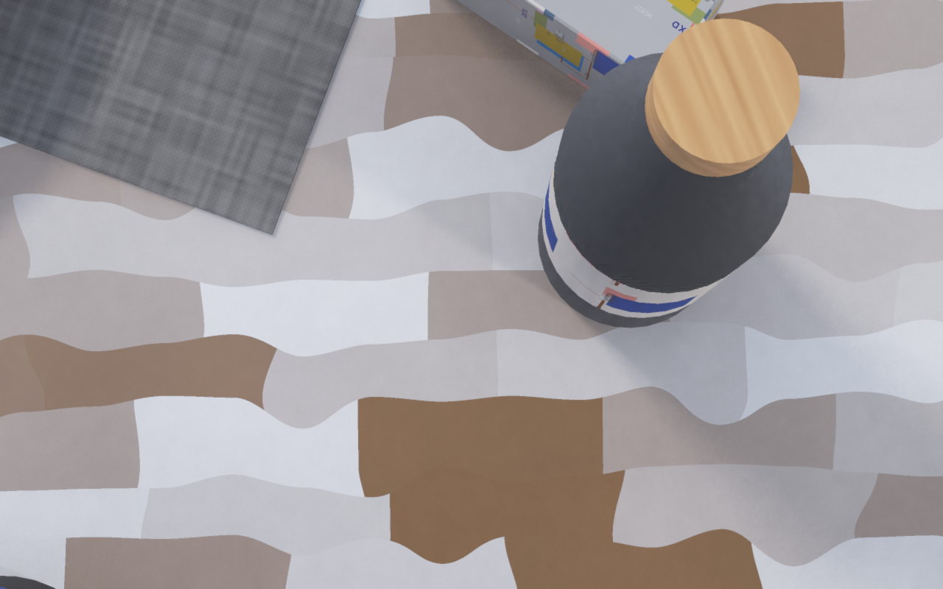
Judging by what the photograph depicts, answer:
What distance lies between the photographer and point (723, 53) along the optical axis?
0.371 m

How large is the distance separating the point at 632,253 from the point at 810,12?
0.193m

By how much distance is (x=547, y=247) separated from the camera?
553mm

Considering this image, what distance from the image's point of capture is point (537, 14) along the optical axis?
1.826 ft

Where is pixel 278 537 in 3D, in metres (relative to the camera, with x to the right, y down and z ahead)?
(-0.063, 0.079, 0.590)

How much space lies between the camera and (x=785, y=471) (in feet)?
1.944

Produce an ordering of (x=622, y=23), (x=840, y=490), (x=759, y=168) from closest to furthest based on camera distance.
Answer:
(x=759, y=168), (x=622, y=23), (x=840, y=490)

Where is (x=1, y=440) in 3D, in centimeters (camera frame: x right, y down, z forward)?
(-15.4, 4.8, 59.3)

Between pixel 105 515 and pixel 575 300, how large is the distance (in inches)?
6.62

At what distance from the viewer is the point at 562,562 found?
23.21 inches

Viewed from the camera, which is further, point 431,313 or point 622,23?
point 431,313

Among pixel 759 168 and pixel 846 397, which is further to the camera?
pixel 846 397

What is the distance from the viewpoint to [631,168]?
1.389 ft

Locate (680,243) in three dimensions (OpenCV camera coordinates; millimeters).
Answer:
(50, -12, 439)

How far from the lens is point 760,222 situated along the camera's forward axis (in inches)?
17.63

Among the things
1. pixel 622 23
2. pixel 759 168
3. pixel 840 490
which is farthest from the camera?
pixel 840 490

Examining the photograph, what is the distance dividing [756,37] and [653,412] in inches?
9.49

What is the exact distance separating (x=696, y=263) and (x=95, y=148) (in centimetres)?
23.9

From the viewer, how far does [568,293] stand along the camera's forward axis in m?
0.573

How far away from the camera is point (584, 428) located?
23.38 inches

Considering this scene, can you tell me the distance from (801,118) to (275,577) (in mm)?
230

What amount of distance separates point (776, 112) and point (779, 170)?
77 mm
